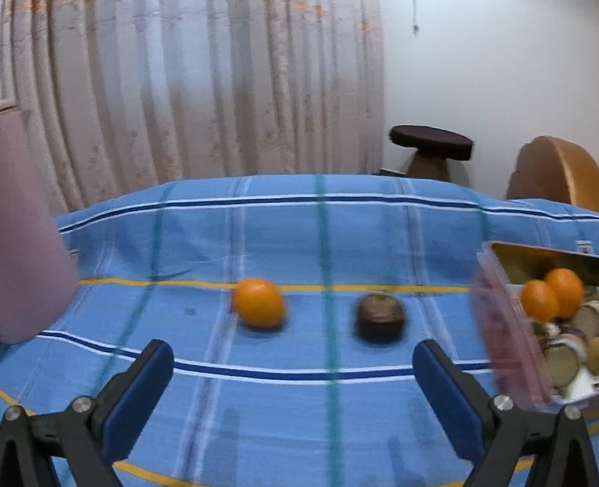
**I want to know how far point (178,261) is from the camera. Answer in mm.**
243 mm

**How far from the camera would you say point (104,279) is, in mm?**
244 mm

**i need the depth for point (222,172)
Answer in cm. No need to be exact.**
111 cm

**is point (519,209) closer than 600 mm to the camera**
yes

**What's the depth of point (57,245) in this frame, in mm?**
215 mm

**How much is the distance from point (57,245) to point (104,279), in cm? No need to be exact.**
6 cm

